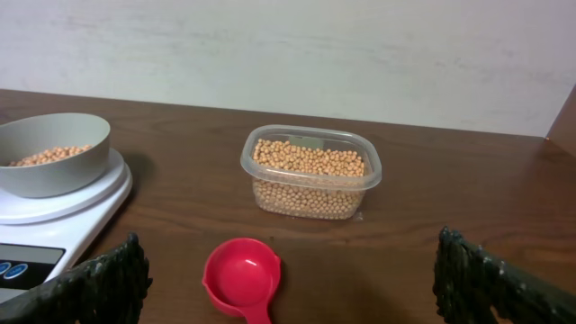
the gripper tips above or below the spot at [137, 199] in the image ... Below
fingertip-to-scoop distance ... 18 cm
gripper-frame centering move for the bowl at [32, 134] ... Left 29 cm, then down 4 cm
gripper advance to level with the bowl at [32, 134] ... 24 cm
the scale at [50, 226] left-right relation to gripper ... Left
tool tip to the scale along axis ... 16 cm
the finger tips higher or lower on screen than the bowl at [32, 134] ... Lower
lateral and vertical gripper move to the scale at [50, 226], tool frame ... Left 23 cm, then down 10 cm
